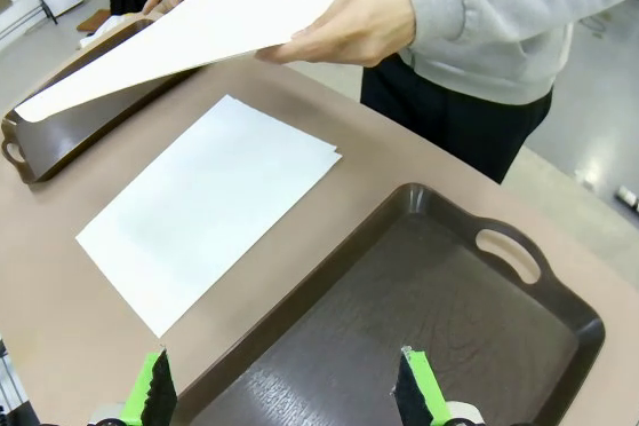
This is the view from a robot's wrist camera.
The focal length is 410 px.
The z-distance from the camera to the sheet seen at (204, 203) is 0.519m.
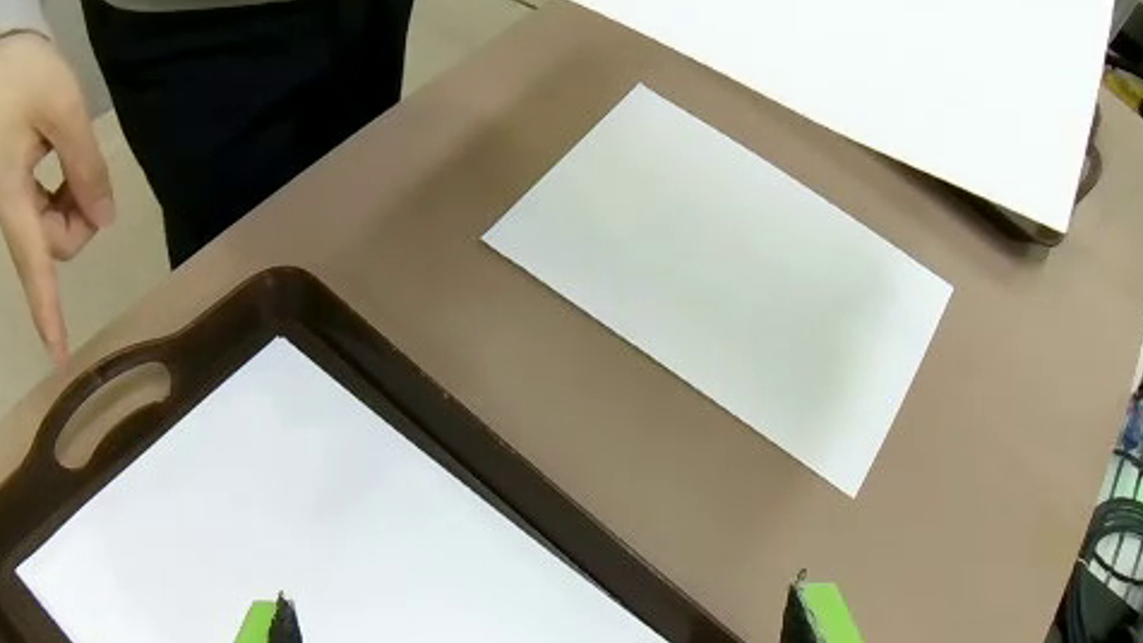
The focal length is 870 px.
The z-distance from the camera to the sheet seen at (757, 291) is 0.582m.
